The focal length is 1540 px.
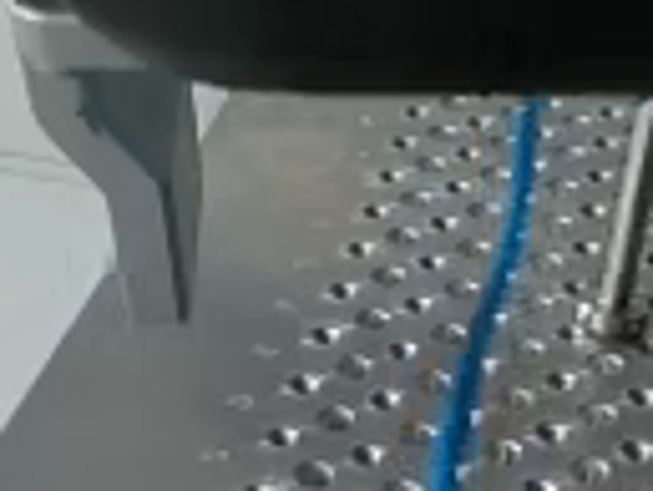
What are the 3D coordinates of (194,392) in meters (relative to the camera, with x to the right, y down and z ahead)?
(-0.031, 0.035, 0.369)

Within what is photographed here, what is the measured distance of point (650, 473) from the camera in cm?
35.4

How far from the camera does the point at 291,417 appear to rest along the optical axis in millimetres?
364

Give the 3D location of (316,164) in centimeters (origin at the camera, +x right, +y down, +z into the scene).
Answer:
(-0.3, -2.4, 45.8)

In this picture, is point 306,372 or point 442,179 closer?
point 306,372

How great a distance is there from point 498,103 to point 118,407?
188 mm

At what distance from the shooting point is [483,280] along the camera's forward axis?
0.413 m

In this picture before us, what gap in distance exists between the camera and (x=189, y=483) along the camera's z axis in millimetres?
344

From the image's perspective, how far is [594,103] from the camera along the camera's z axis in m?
0.498

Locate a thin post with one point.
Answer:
(625, 230)

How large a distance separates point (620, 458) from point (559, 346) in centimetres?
4.2

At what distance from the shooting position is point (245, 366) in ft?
1.242

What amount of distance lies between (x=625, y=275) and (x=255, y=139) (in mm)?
131

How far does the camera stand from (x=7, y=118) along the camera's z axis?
1673 millimetres

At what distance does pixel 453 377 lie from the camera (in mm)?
379

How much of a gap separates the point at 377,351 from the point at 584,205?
0.315 ft
